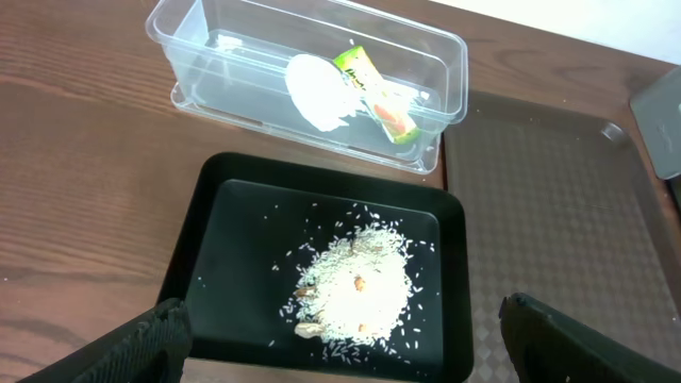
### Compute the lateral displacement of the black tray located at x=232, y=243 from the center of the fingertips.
Left by 110 millimetres

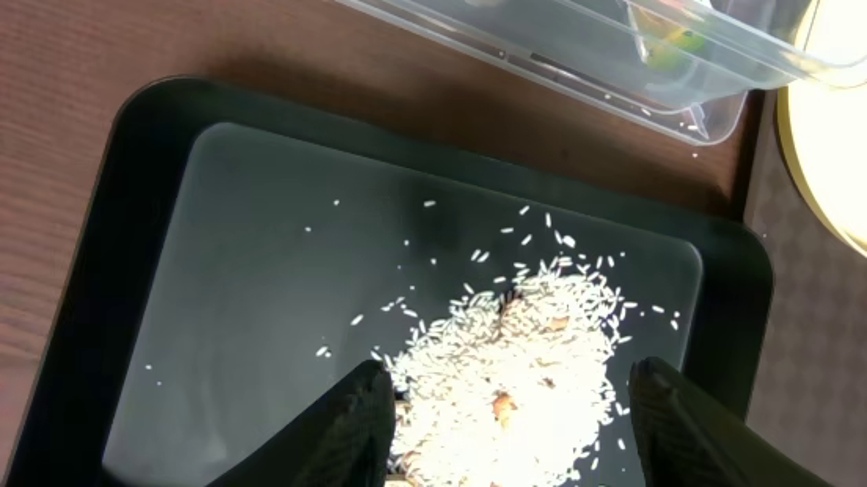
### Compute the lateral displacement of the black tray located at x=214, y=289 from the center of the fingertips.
Left by 124 millimetres

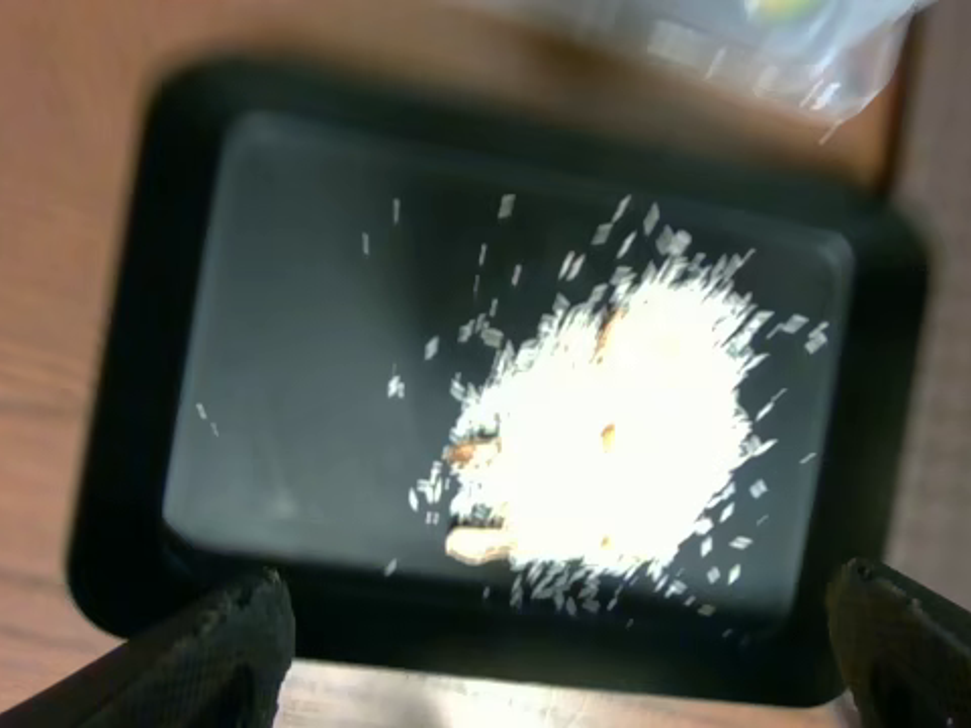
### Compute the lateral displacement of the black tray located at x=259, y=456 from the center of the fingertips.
Left by 108 millimetres

